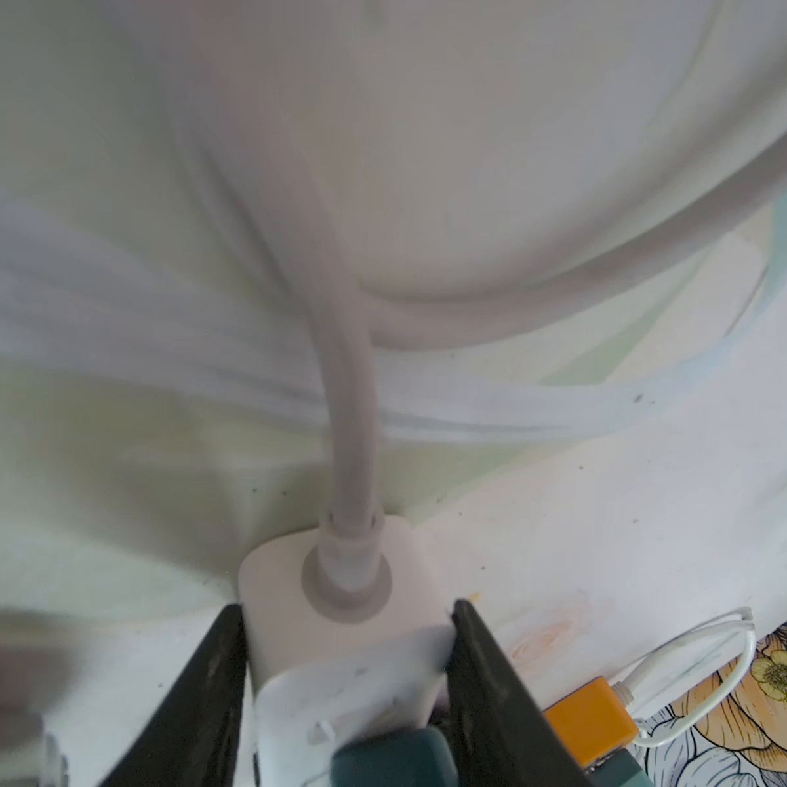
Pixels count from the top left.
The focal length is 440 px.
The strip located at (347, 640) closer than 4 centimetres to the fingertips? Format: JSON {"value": true}
